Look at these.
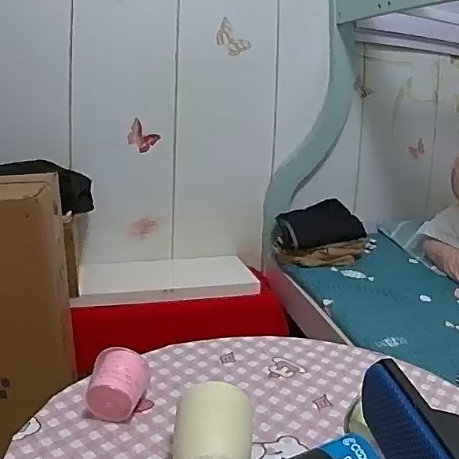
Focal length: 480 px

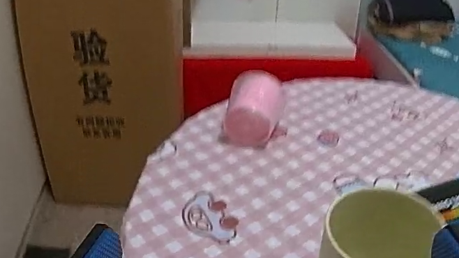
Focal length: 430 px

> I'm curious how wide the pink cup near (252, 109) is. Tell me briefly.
0.065 m wide.
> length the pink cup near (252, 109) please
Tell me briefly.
0.093 m.
